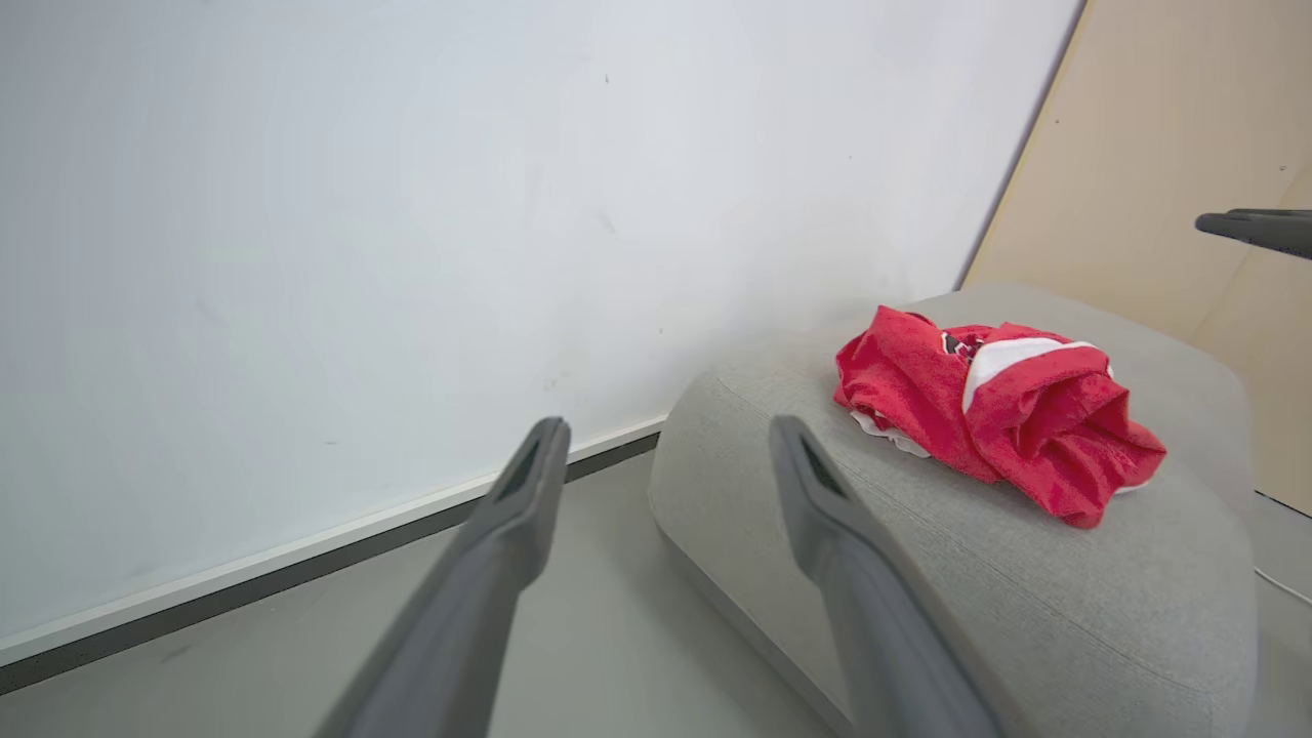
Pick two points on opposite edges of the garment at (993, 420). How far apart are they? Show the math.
Real size ≈ 13.7 cm
Edges: (970, 473), (1035, 329)
Size in pixels = √((1035 - 970)² + (473 - 329)²) = 158 px
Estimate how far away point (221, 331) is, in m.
0.440
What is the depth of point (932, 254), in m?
1.358
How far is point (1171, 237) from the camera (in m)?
1.053
